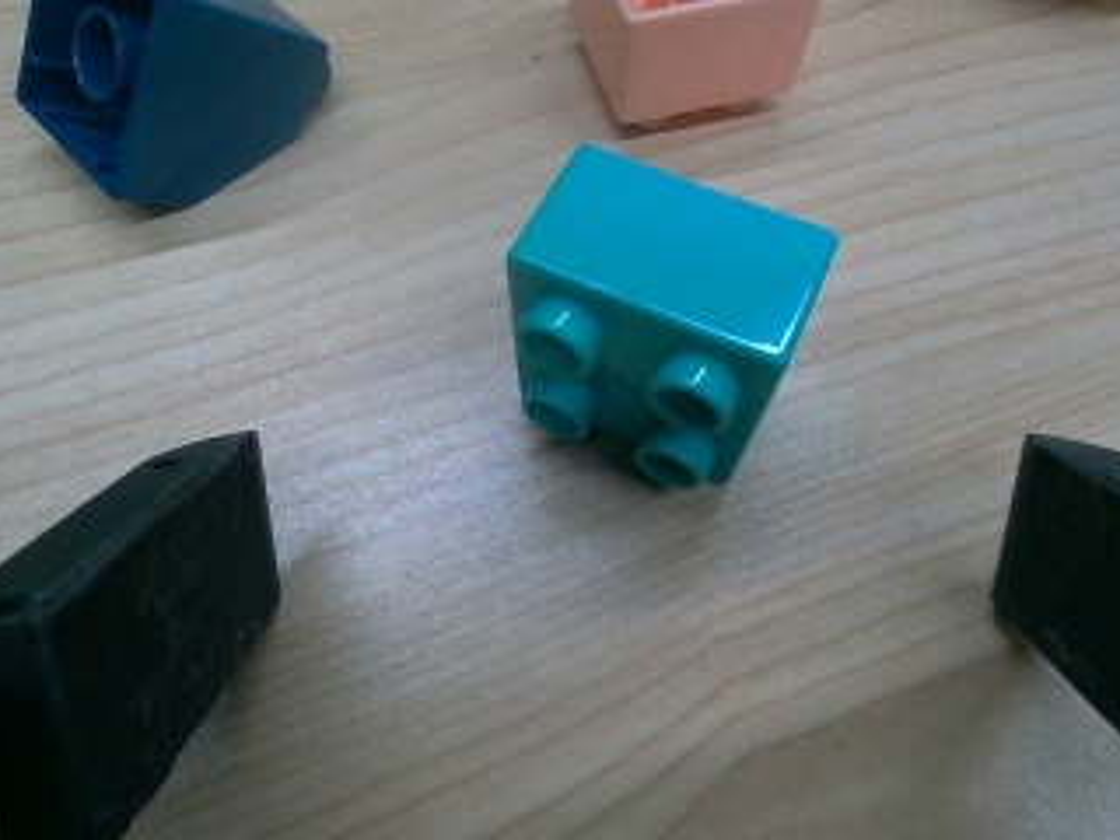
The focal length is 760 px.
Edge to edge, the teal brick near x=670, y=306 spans 3.1 centimetres.
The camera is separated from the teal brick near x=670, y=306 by 7.9 centimetres.
